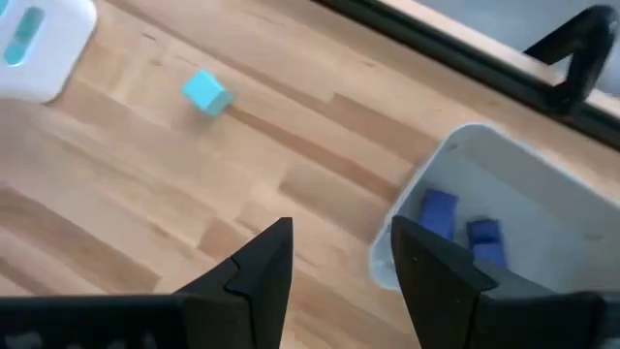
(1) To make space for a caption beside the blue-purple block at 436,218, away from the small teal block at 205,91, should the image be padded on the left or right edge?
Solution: Right
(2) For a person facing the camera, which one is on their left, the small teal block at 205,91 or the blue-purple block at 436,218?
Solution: The blue-purple block
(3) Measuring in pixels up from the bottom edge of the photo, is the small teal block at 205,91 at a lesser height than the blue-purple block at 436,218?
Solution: No
